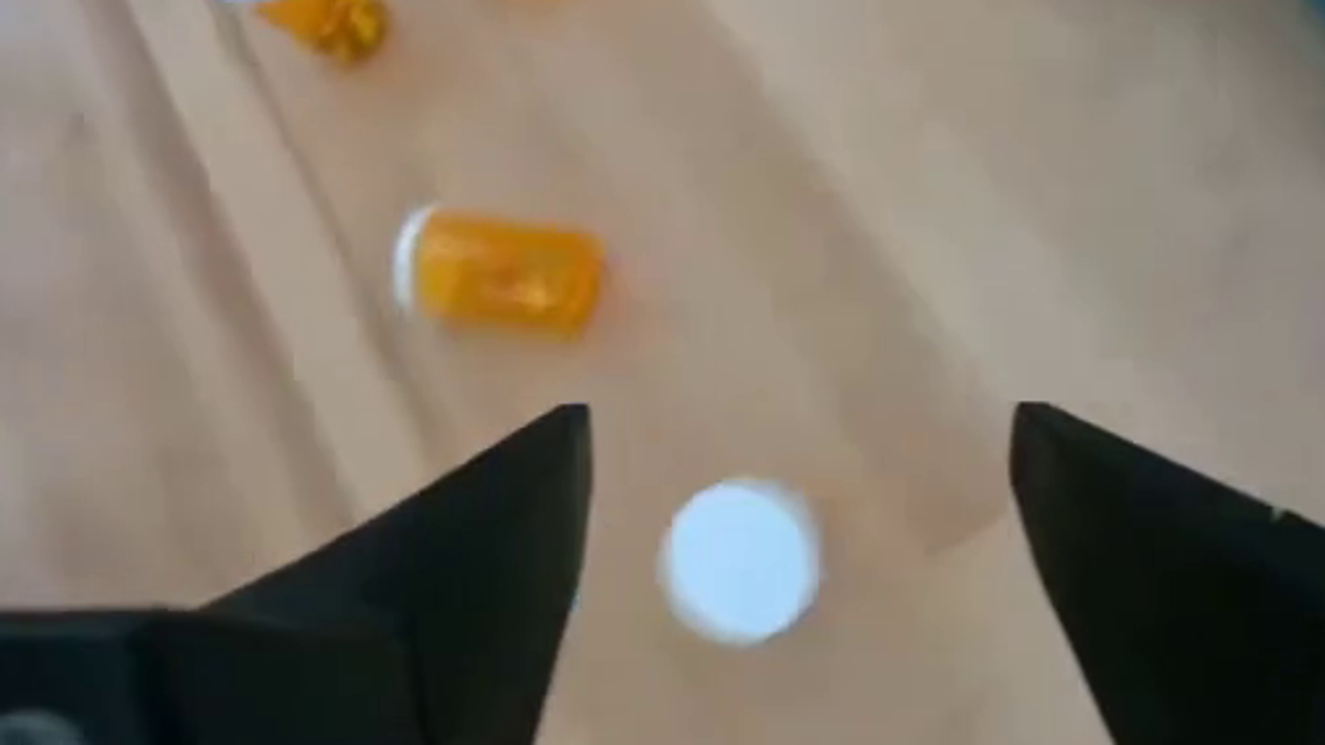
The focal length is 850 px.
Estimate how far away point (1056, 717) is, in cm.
27.6
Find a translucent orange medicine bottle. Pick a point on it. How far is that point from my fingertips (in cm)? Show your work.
Where the fingertips would meet: at (798, 435), depth ~ 10.9 cm
Translucent orange medicine bottle: at (489, 271), depth ~ 31.7 cm
Forward = object depth - fingertip depth = 31.7 - 10.9 = 20.8 cm
Right of the fingertips ~ -9.5 cm
Down from the fingertips ~ -2.6 cm
Distance = sqrt(forward**2 + right**2 + down**2) = sqrt(20.8**2 + (-9.5)**2 + (-2.6)**2) = 23.0 cm
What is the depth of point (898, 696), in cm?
28.8
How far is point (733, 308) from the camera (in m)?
0.327
